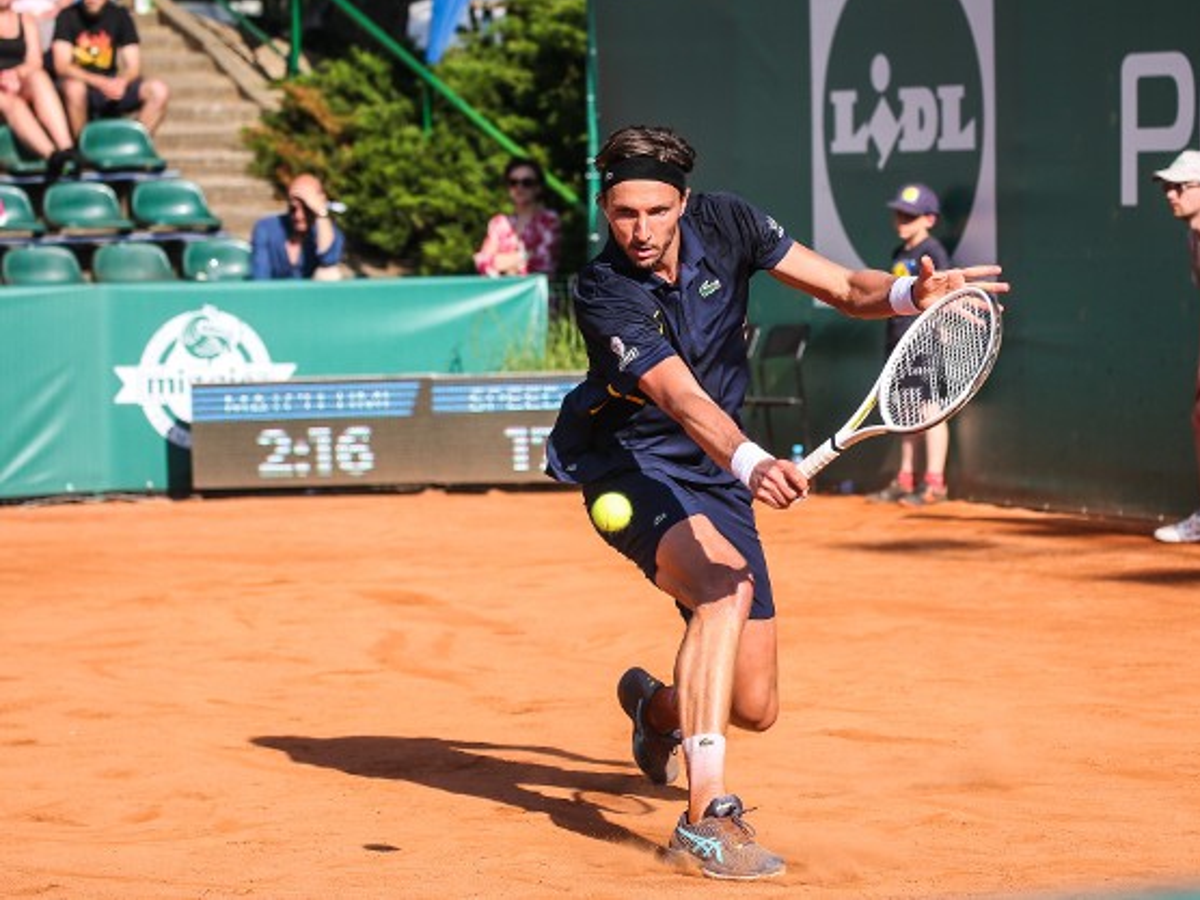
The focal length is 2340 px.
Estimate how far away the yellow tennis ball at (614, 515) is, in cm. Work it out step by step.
Endpoints: (589, 512), (633, 512)
Physical size ≈ 11.1 cm
Size in the image = 633 − 589 = 44 px
Depth = focal length × physical size ÷ size in the image = 2340 × 11.1 ÷ 44 = 590.3 cm
